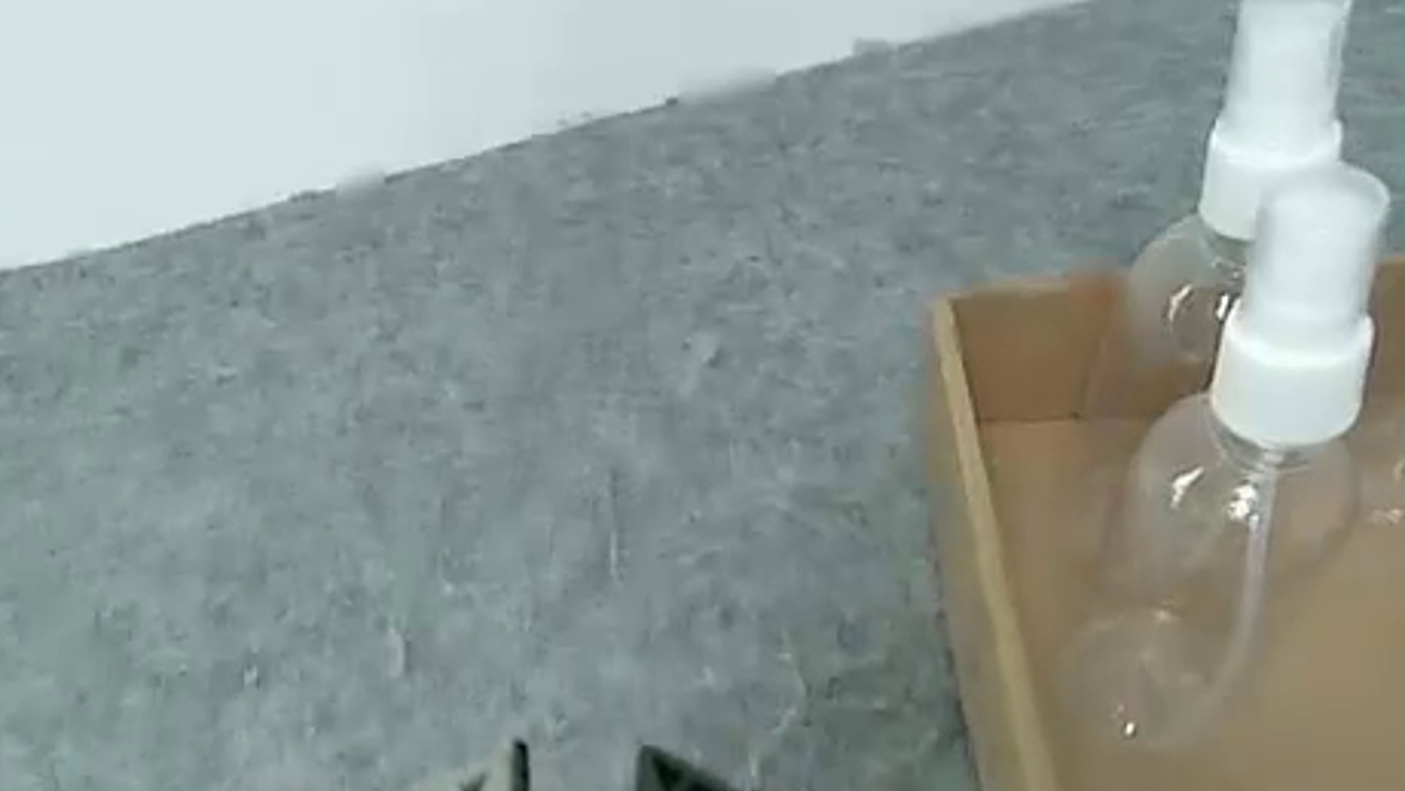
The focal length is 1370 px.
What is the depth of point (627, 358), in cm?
36.3
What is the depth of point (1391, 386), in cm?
34.5
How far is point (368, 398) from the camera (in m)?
0.364
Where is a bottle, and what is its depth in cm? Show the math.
Position in the image: (1238, 502)
Edges: (1161, 418), (1353, 519)
Apparent span = √((1353 - 1161)² + (519 - 418)²) = 217 px
True span ≈ 3.6 cm
Depth = focal length · true span / apparent span = 1370 · 3.6 / 217 = 22.7 cm
